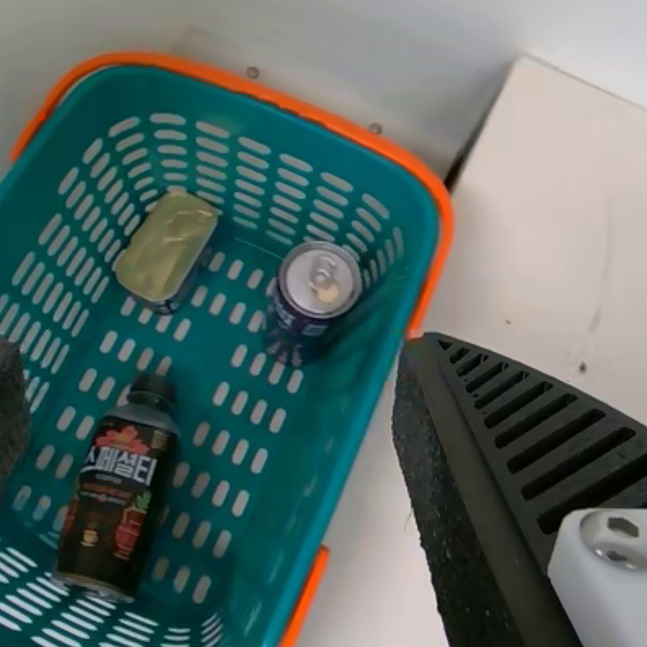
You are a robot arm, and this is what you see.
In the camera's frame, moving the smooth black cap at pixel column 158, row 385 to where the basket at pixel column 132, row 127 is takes 0.015 metres left, 0.197 metres up and 0.033 metres back.
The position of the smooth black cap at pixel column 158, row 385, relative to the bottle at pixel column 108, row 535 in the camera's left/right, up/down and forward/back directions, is 0.023 metres right, 0.091 metres up and 0.078 metres forward.
